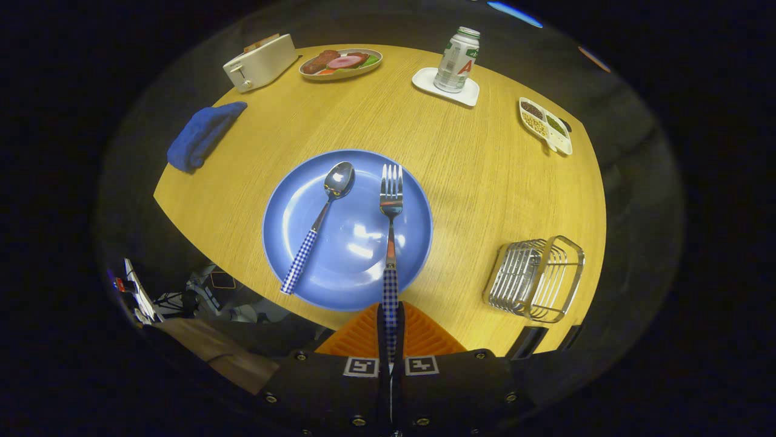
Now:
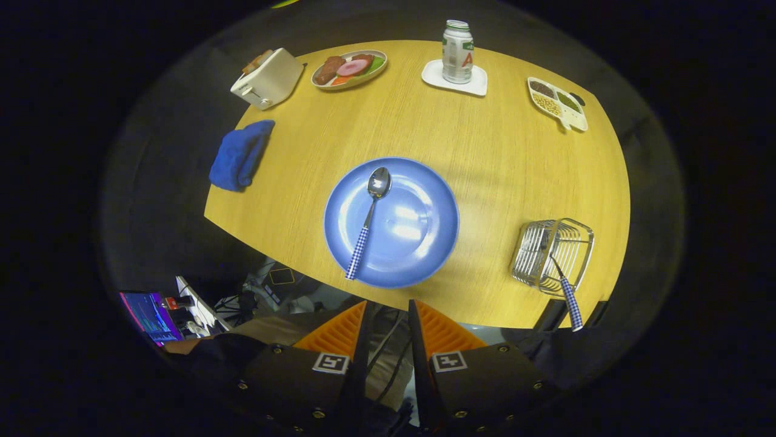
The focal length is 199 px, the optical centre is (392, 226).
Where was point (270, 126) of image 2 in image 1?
[241, 108]
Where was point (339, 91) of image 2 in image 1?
[323, 82]
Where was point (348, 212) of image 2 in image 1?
[296, 210]
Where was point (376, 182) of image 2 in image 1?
[335, 177]
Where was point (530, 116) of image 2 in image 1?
[517, 133]
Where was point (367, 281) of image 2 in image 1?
[308, 298]
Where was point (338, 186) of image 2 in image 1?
[289, 177]
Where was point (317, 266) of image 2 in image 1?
[251, 271]
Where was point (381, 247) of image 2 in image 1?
[330, 257]
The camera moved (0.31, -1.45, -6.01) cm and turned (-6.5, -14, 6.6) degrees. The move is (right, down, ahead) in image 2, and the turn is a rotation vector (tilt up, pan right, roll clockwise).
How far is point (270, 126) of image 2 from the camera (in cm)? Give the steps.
Match in image 1: (241, 108)
Lens distortion: too large to triangulate
Depth by eye ≈ 37.3 cm
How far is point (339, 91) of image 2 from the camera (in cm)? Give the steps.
Match in image 1: (323, 82)
Lens distortion: too large to triangulate
Depth by eye ≈ 35.4 cm
